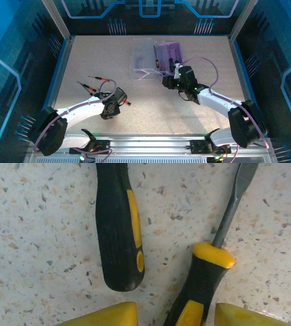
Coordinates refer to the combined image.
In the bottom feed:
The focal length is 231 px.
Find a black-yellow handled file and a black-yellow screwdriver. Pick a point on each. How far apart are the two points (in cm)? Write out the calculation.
Black-yellow handled file: pixel (199, 290), depth ≈ 9.0 cm
Black-yellow screwdriver: pixel (118, 225), depth ≈ 8.2 cm
Difference across the image ≈ 3.9 cm
Depth difference = 9.0 - 8.2 = 0.8 cm
Straight-line distance = √(difference across the image² + depth difference²) = √(3.9² + 0.8²) = 4.0 cm
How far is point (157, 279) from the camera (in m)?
0.10
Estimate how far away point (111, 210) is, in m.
0.08
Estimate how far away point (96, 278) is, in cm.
10.6
